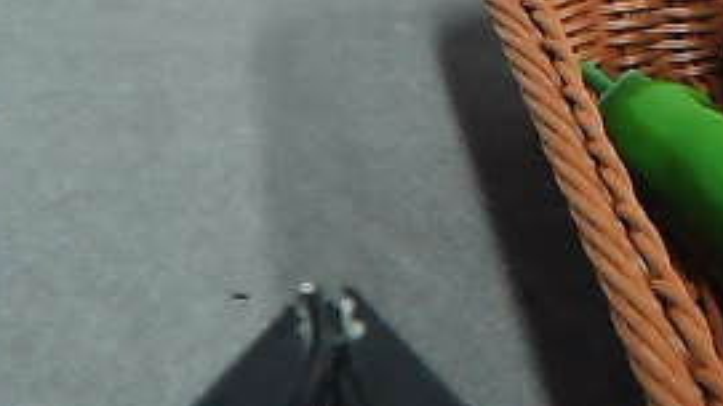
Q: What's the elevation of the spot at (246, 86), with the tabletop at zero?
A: Approx. 0.000 m
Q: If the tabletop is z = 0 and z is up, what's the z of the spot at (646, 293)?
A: Approx. 0.061 m
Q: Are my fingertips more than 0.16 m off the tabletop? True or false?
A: False
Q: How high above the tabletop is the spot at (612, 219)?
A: Approx. 0.062 m
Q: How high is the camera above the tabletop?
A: Approx. 0.208 m
